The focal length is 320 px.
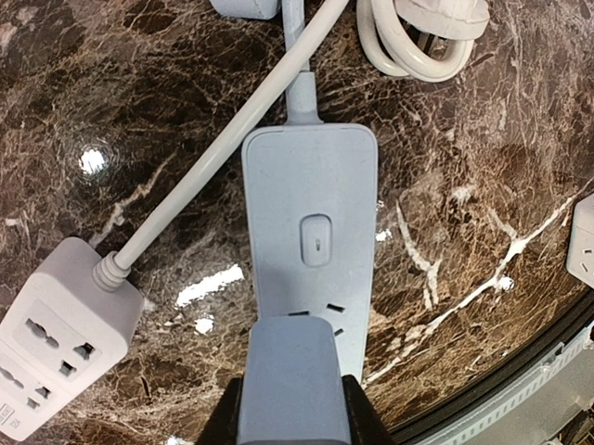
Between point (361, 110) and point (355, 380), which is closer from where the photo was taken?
point (355, 380)

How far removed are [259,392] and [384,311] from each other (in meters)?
0.107

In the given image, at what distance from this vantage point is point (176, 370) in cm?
15.1

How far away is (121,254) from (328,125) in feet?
0.289

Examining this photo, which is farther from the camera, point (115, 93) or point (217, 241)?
point (217, 241)

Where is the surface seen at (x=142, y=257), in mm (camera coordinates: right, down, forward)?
(-63, 14, 126)

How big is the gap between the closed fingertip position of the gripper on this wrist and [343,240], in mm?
53

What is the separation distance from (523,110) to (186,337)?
21.3 centimetres

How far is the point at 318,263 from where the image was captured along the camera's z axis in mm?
108

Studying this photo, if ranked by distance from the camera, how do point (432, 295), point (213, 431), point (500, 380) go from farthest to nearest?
point (500, 380)
point (432, 295)
point (213, 431)

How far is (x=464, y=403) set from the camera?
8.69 inches

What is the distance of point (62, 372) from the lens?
106mm

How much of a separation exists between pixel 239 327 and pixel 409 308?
0.299 feet

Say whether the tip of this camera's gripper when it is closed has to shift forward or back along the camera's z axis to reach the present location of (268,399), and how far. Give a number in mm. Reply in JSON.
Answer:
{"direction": "back", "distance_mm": 25}

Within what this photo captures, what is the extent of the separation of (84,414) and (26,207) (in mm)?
144

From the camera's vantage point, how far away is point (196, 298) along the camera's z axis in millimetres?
137

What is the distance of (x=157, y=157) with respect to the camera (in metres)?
0.113

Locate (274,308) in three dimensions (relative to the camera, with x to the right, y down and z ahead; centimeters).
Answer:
(-0.5, 3.1, 11.3)

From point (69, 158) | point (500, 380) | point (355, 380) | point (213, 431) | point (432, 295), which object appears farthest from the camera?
point (500, 380)

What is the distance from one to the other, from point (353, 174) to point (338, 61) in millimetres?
49

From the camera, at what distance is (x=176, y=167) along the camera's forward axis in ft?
0.380

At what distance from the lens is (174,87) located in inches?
4.13

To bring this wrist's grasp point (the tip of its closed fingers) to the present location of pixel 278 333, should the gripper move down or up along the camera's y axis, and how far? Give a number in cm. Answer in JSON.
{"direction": "up", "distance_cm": 2.2}

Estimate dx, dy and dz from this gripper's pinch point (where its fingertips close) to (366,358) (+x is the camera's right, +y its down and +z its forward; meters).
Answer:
(0.042, 0.024, 0.077)

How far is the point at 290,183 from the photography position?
9.8cm

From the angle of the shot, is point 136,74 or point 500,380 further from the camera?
point 500,380

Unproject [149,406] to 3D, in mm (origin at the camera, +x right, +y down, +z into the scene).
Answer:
(-84, 111, 158)
